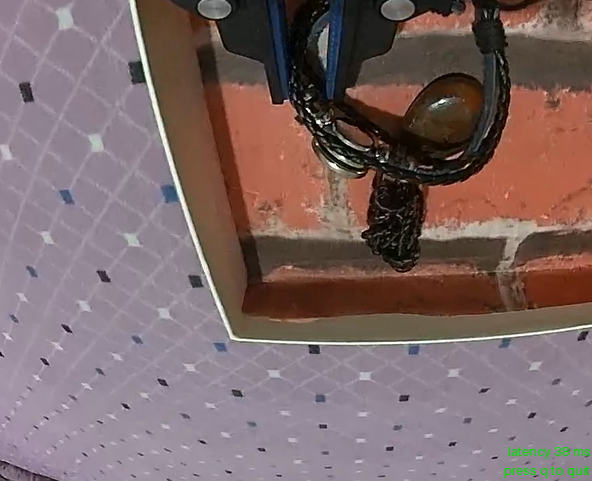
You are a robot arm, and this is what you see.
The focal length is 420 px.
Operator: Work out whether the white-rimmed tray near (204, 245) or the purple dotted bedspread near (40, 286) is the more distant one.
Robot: Between the white-rimmed tray near (204, 245) and the purple dotted bedspread near (40, 286), the object deeper in the scene is the purple dotted bedspread.
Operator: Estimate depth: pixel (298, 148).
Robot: Seen from the camera, pixel (298, 148) lies at a depth of 145 mm.
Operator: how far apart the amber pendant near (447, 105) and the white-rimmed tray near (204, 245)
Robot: Straight-line distance, the amber pendant near (447, 105) to the white-rimmed tray near (204, 245): 91 mm.
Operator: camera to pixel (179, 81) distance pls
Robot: Pixel (179, 81) sits 114 mm from the camera.
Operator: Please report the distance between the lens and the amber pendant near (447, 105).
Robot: The image puts the amber pendant near (447, 105) at a depth of 121 mm.
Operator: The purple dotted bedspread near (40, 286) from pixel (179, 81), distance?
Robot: A string stretched from the purple dotted bedspread near (40, 286) to pixel (179, 81) would measure 173 mm.
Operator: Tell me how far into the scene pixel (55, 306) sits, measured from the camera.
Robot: Measured from the camera, pixel (55, 306) is 228 mm away.
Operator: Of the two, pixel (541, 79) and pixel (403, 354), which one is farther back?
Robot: Ranking pixel (541, 79) and pixel (403, 354) by depth, the farther comes out as pixel (403, 354).
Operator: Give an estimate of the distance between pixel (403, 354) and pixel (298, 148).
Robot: The vector from pixel (403, 354) to pixel (298, 148) has a length of 132 mm.
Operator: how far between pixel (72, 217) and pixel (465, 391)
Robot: In the real scene, pixel (72, 217) and pixel (465, 391) are separated by 244 mm, point to point.
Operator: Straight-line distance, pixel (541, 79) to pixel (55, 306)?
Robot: The direct distance between pixel (541, 79) and pixel (55, 306) works out to 272 mm.
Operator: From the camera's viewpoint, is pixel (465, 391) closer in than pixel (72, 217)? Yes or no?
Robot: No.
